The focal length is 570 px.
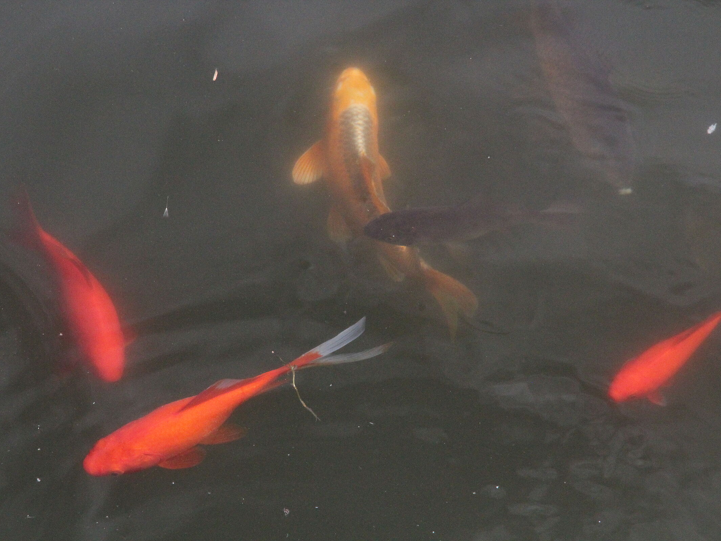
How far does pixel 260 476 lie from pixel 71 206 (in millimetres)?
1889

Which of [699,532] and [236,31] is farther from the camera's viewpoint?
[236,31]

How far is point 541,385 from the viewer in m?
3.06

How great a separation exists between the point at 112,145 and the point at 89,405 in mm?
1515

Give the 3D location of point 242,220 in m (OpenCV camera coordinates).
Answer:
(-0.69, -0.29, 3.32)

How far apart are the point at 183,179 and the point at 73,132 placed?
0.73 meters

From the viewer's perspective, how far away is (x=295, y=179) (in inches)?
133

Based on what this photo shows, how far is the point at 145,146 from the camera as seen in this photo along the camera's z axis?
3.40 m

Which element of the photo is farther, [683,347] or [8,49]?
[8,49]

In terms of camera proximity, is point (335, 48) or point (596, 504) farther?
point (335, 48)

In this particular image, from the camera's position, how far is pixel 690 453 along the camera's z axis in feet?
9.69

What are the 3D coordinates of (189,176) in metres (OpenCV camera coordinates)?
(-1.01, -0.56, 3.38)

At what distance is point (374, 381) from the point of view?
311 centimetres

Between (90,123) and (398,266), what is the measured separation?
6.72 ft

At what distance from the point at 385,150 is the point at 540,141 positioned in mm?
920

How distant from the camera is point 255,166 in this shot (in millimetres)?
3407

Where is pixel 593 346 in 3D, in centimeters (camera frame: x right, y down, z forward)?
(127, 41, 308)

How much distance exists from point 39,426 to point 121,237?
1107mm

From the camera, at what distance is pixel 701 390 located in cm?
299

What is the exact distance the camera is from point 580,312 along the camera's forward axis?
3125mm

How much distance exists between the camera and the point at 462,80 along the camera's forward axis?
346cm
